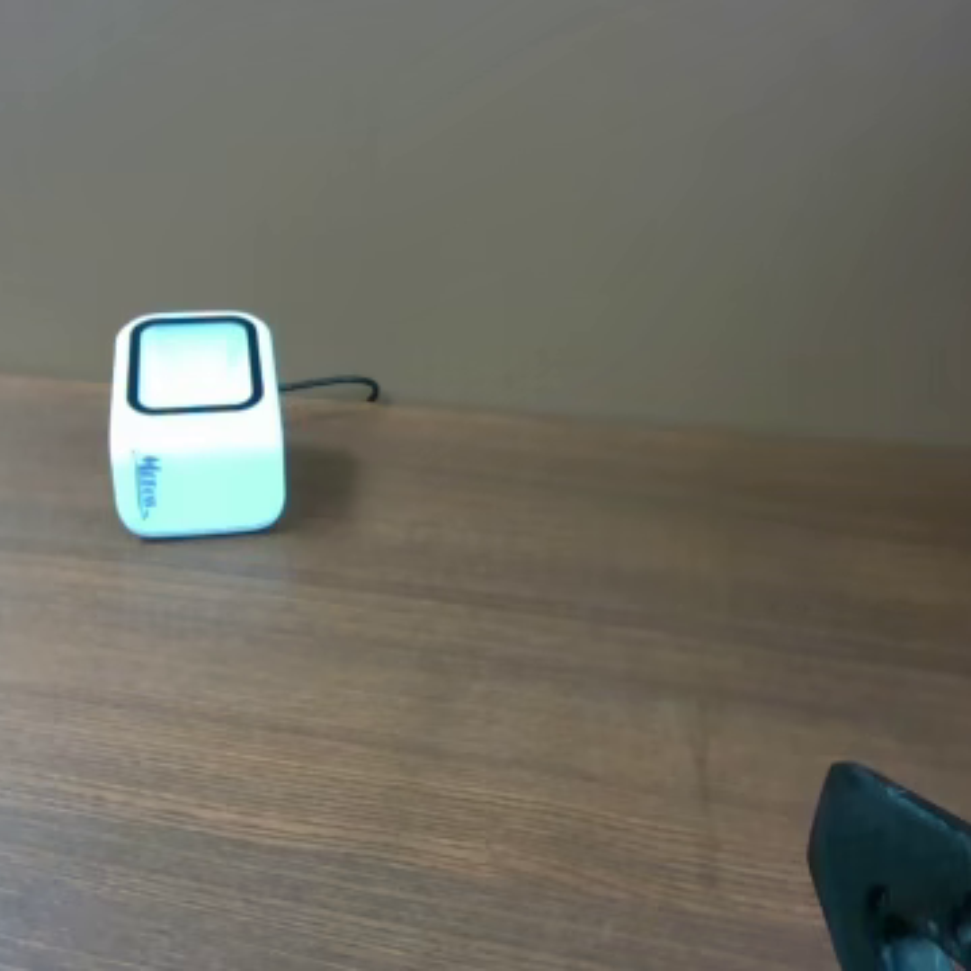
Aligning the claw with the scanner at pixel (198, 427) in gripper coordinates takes 10.3 cm left and 9.2 cm down.
